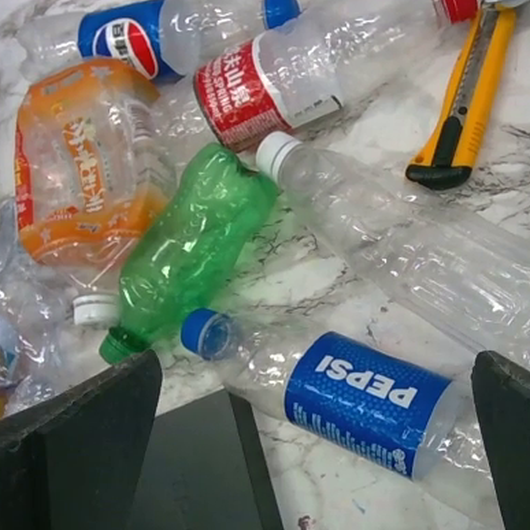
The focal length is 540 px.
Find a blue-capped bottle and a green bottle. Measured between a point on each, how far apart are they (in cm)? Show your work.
Blue-capped bottle: pixel (167, 34), depth ~ 38.9 cm
Green bottle: pixel (182, 260), depth ~ 33.3 cm
Offset in the image plane ~ 17.1 cm
Depth offset = 38.9 - 33.3 = 5.6 cm
Total distance = sqrt(offset in the image plane**2 + depth offset**2) = sqrt(17.1**2 + 5.6**2) = 18.0 cm
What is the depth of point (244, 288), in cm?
37.2
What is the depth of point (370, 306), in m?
0.336
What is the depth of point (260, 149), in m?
0.335
